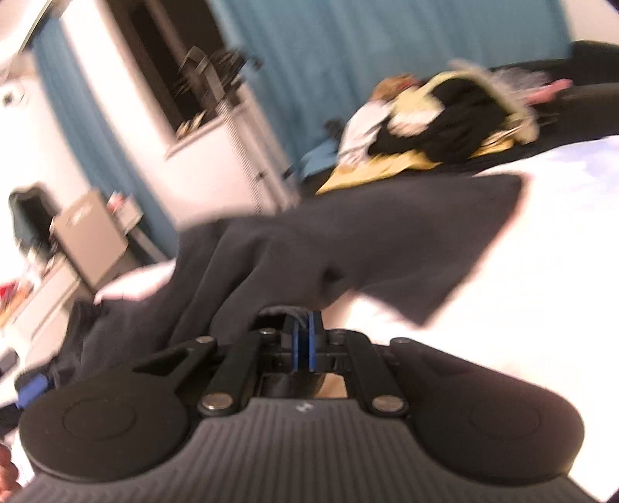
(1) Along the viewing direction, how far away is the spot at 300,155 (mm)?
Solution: Approximately 1350 millimetres.
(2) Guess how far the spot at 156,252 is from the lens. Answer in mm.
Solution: Approximately 1729 millimetres.
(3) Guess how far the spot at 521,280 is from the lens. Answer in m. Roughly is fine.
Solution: Approximately 0.22 metres.
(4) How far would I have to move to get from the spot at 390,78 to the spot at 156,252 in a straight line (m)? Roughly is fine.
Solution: Approximately 1.70 metres.
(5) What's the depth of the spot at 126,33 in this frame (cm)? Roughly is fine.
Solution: Approximately 116 centimetres.
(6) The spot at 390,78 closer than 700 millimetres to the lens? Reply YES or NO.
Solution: NO.
